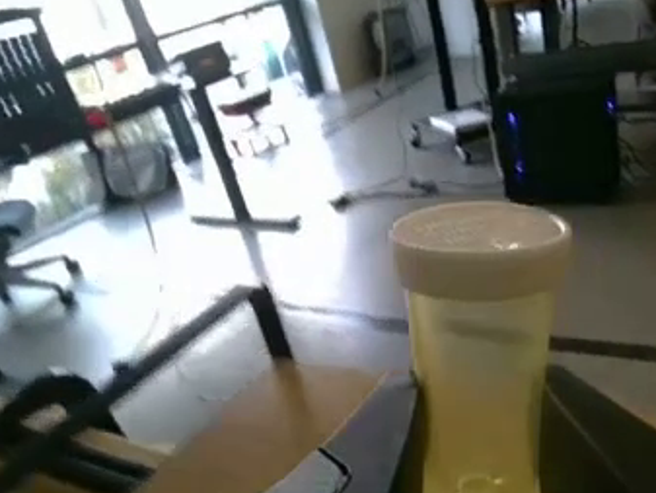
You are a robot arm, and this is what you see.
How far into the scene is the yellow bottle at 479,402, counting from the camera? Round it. 9 cm
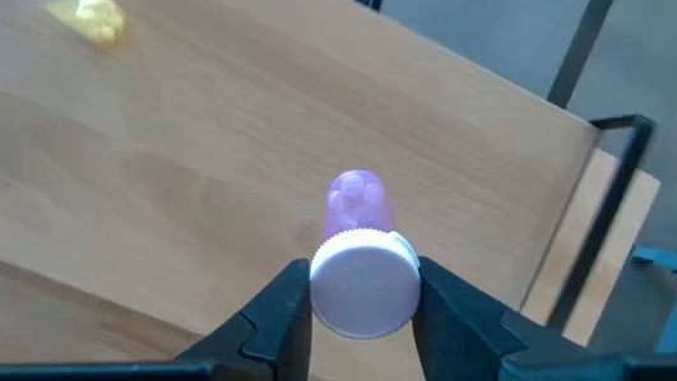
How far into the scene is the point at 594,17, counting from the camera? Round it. 131 cm
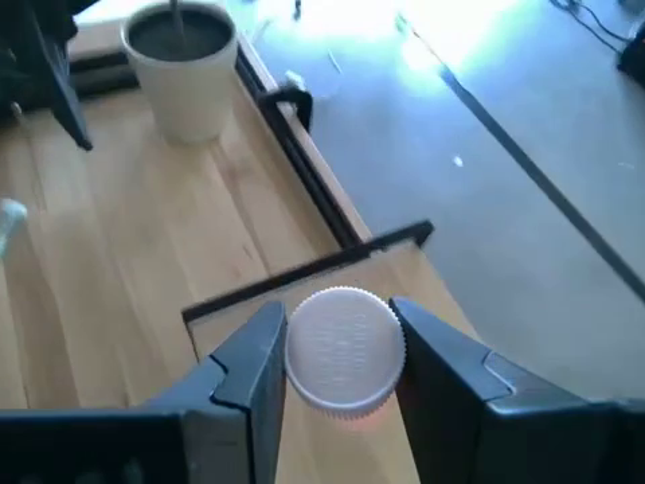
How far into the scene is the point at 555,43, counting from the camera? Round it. 245 cm
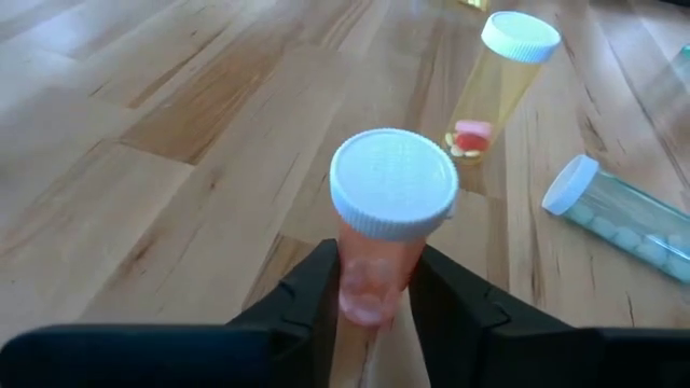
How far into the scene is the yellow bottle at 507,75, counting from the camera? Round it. 13 cm
